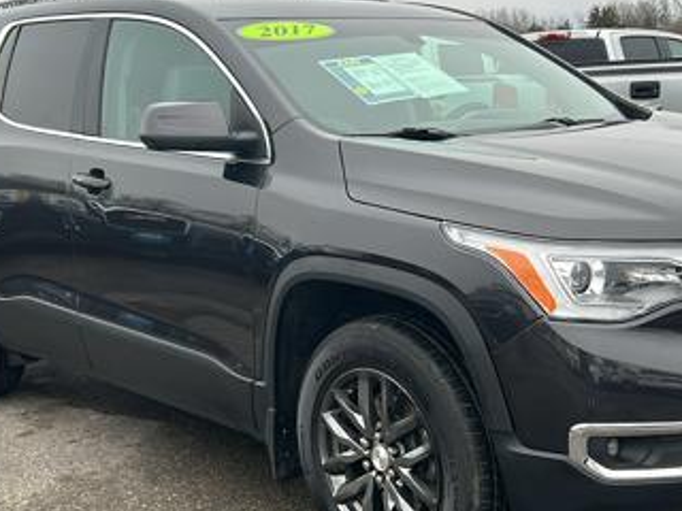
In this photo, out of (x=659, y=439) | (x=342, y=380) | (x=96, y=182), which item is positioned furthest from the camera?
(x=96, y=182)

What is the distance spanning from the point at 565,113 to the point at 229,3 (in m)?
1.29

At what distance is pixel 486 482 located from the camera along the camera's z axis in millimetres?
2783

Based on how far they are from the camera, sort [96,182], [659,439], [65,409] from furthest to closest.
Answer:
[65,409] > [96,182] > [659,439]

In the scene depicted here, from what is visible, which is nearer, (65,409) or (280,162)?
(280,162)

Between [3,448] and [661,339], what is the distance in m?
3.07

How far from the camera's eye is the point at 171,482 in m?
4.09

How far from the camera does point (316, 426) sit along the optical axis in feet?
10.7

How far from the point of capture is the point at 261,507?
3.80 m

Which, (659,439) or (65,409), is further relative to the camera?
(65,409)

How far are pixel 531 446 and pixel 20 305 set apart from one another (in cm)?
268

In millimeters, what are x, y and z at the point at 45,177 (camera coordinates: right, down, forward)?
(-1148, -301, 4337)

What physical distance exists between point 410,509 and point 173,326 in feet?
3.82

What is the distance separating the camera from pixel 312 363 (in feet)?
10.6

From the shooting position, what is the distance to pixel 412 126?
3.50 meters

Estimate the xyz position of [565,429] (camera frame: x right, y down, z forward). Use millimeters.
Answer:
(543, 419, 2577)

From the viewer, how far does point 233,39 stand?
3.69m

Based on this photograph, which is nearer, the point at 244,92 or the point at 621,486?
the point at 621,486

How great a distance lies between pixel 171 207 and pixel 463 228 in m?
1.25

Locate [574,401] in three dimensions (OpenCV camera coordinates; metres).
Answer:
(0.56, 0.35, 2.56)

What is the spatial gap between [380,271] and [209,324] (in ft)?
2.80

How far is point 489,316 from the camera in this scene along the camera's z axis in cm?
269

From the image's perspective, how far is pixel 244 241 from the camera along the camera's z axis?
11.2 feet
